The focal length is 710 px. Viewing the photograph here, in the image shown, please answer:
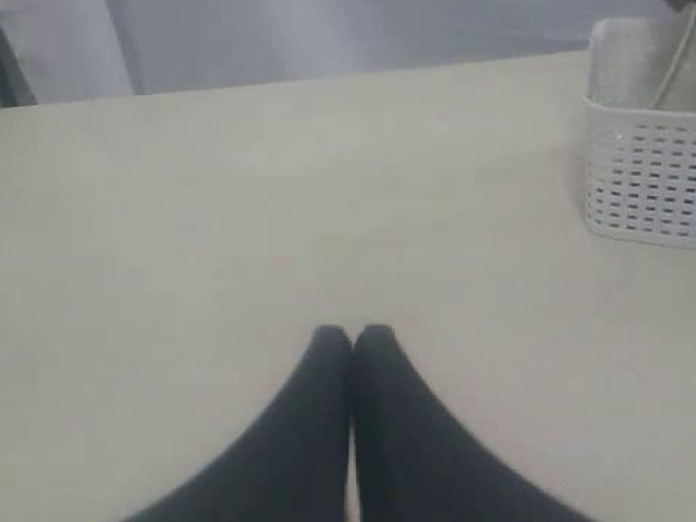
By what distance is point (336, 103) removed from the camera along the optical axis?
656 mm

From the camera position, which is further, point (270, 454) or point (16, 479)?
point (16, 479)

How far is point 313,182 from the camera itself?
1.797 feet

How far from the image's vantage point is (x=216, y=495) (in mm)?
68

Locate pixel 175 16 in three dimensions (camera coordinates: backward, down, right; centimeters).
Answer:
(-75.4, -26.4, -18.7)

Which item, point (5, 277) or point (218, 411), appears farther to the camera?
point (5, 277)

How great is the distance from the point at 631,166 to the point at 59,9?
0.592m

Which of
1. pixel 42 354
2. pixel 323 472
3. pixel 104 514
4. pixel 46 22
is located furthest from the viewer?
pixel 46 22

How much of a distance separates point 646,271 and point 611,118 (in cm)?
9.6

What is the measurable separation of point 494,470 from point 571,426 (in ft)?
0.987

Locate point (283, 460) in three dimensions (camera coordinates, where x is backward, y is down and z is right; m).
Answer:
(-0.076, 0.021, -0.007)

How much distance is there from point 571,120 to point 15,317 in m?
0.446

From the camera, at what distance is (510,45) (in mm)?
812

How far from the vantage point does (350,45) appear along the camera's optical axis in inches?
31.33

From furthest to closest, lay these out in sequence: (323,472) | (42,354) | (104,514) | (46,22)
(46,22) → (42,354) → (104,514) → (323,472)

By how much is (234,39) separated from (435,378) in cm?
53.0

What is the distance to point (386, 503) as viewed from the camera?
0.065 metres

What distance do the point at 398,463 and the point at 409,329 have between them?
338 mm

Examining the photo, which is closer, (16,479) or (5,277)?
(16,479)

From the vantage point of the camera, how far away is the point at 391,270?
455 mm

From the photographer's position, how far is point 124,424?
37.9cm

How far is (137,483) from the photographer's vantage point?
35.1 centimetres

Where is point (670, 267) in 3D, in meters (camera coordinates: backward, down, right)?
(-0.434, 0.004, 0.196)
